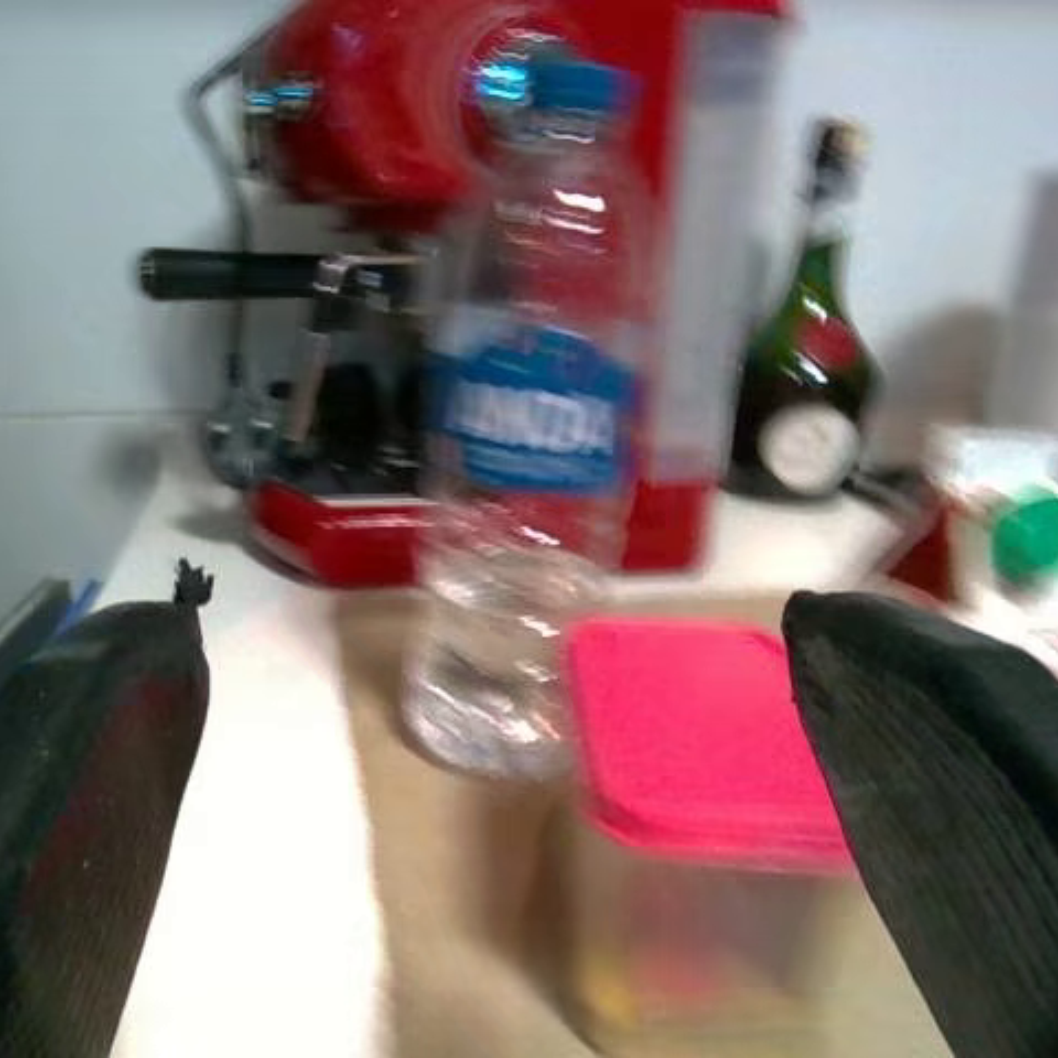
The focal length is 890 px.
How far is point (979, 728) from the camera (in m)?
0.066
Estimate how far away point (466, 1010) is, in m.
0.212
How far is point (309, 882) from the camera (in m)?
0.255
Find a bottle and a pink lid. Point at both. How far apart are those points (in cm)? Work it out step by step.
Bottle: at (807, 369), depth ≈ 55.9 cm
Pink lid: at (695, 750), depth ≈ 20.1 cm
Difference in the image plane ≈ 23.3 cm
Depth difference = 55.9 − 20.1 = 35.8 cm
Distance = √(difference in the image plane² + depth difference²) = √(23.3² + 35.8²) = 42.7 cm
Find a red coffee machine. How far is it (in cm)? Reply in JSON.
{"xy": [378, 100], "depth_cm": 37.7}
